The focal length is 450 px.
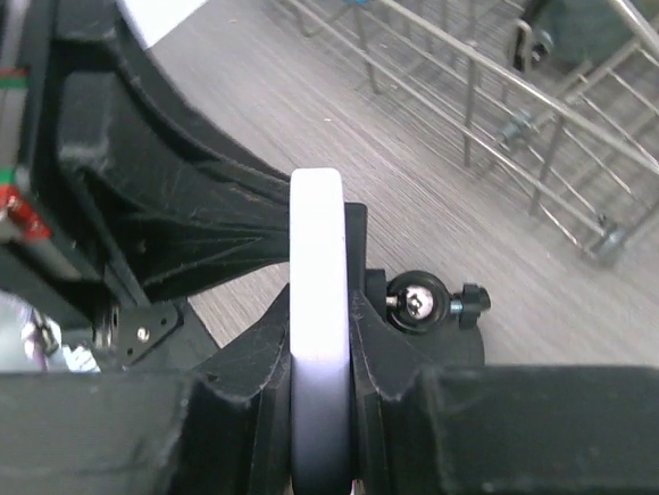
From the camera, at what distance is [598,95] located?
377mm

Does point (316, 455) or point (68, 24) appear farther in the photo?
point (68, 24)

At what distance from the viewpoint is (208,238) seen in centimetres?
15.8

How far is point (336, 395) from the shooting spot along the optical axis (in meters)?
0.09

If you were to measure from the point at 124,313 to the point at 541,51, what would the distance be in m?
0.42

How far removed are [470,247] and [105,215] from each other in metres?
0.30

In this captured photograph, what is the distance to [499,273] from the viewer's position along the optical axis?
0.35 meters

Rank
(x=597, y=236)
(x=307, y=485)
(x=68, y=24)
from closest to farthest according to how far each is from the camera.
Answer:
(x=307, y=485)
(x=68, y=24)
(x=597, y=236)

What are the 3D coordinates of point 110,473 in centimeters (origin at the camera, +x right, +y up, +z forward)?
(-1.5, -1.5, 2.9)

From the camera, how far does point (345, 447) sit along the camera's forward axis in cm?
8.6

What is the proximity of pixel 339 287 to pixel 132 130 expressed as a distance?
0.07 m

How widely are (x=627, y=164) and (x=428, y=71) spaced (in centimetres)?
19.6

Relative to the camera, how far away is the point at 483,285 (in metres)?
0.35

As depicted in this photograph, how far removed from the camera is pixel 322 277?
3.76 inches

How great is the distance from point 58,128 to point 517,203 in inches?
13.54

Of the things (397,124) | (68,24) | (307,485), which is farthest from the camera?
(397,124)

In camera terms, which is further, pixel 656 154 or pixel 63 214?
pixel 656 154

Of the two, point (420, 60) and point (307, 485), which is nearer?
point (307, 485)

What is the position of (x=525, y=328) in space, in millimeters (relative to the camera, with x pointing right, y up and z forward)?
(146, -60, 329)

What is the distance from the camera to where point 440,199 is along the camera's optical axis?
1.256 ft

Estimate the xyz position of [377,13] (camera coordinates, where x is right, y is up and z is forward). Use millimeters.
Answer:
(52, 251, 475)

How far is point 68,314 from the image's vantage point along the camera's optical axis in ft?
0.48
